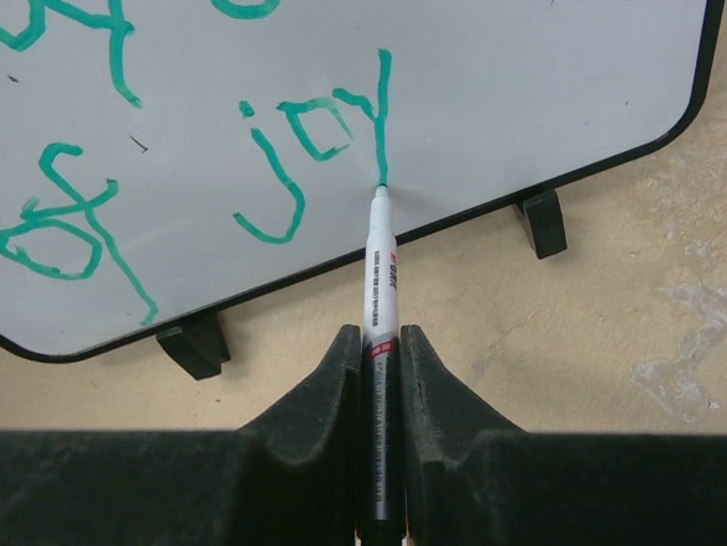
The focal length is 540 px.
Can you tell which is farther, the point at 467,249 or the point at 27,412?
the point at 27,412

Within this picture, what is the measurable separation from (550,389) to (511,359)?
2.1 cm

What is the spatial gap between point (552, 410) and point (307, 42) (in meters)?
0.176

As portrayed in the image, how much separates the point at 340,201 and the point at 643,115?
0.374ft

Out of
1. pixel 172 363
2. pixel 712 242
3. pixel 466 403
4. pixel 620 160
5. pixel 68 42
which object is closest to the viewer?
pixel 466 403

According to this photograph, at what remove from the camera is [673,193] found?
230 millimetres

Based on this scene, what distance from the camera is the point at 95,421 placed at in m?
0.266

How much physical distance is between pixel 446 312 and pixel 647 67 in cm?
12.3

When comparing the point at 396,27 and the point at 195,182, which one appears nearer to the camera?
the point at 396,27

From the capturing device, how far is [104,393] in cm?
26.6

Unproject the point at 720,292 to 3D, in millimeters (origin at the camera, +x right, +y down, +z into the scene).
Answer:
(153, 9, 222)

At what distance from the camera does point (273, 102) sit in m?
0.168

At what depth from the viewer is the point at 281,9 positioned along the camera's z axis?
0.148m

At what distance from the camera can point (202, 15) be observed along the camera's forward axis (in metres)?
0.147

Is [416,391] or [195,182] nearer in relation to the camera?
[416,391]

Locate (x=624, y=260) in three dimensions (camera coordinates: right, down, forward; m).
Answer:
(0.115, -0.005, 0.231)

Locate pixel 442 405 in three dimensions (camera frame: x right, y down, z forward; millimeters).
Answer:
(13, 22, 89)

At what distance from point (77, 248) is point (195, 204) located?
0.048 m

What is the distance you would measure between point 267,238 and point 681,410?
0.187 metres

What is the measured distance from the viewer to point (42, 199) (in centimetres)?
18.3

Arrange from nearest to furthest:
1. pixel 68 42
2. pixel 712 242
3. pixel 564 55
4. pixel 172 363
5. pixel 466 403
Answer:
pixel 466 403 < pixel 68 42 < pixel 564 55 < pixel 712 242 < pixel 172 363

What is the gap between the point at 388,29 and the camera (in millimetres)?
155

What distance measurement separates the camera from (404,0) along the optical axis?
0.150 meters
